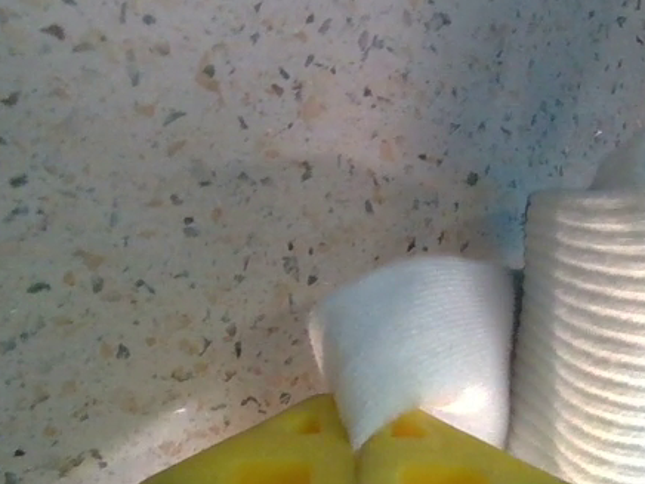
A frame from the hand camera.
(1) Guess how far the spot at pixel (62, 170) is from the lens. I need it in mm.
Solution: 85 millimeters
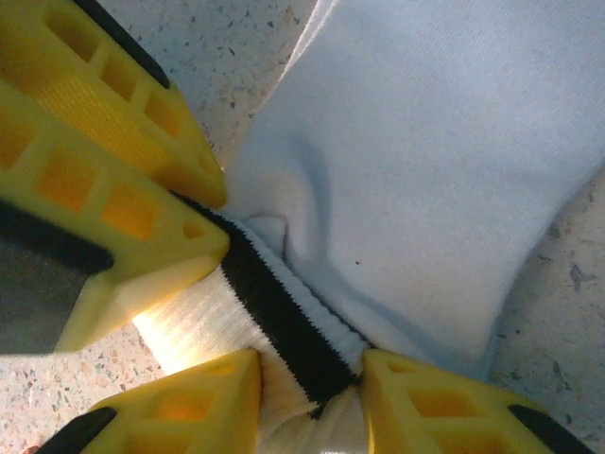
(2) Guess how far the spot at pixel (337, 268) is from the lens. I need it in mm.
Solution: 97 millimeters
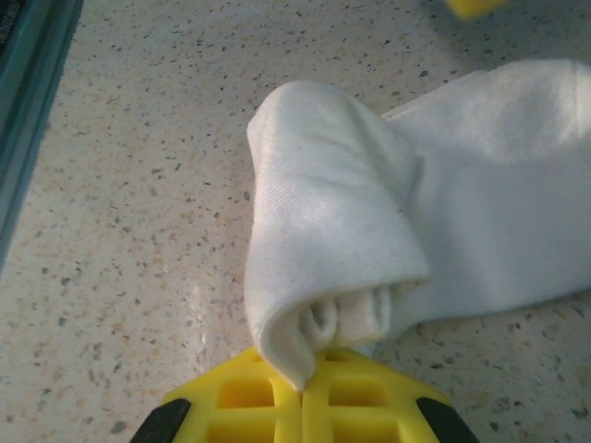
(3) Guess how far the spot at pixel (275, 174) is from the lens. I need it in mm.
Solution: 90 millimeters
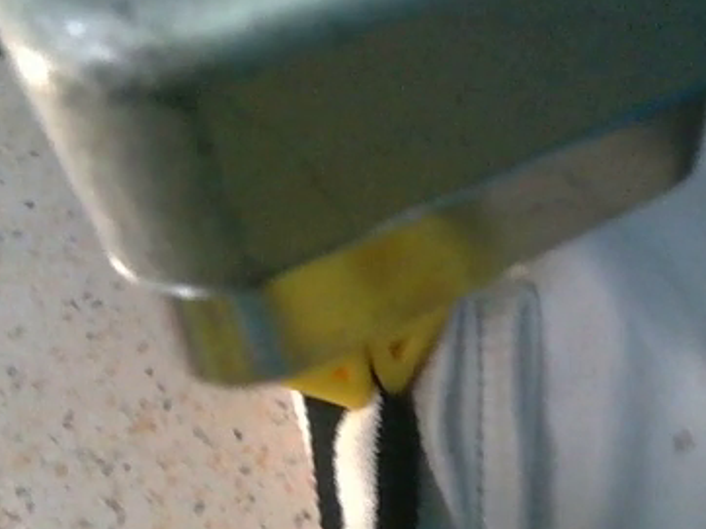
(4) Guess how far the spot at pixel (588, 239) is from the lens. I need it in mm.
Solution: 173 millimeters
